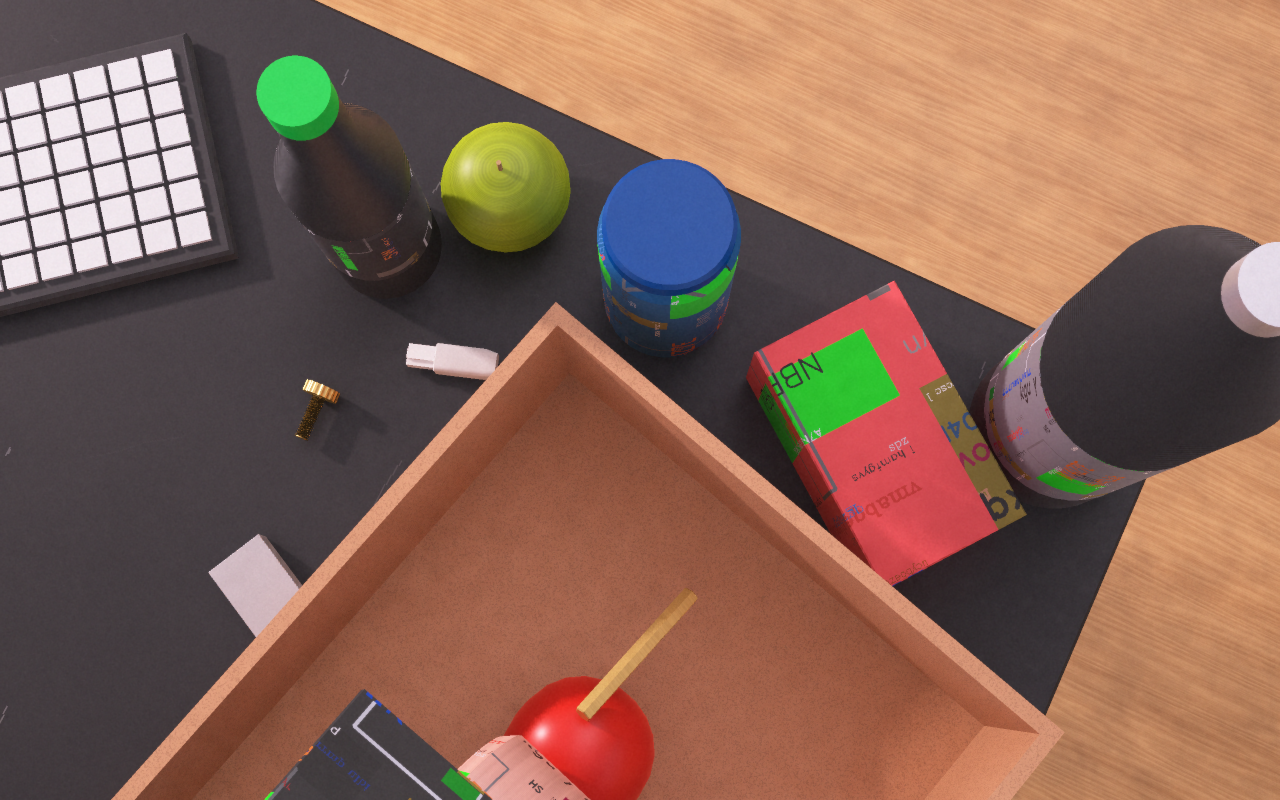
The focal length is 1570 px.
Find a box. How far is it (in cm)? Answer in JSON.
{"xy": [882, 436], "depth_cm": 77.2}
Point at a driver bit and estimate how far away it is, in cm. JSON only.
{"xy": [636, 654], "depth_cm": 75.2}
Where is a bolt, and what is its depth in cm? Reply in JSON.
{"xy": [315, 406], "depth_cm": 83.2}
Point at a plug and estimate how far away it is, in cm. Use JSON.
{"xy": [453, 360], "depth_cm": 83.5}
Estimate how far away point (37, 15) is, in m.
0.884
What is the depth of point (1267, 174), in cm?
157.5
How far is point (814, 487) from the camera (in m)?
0.807
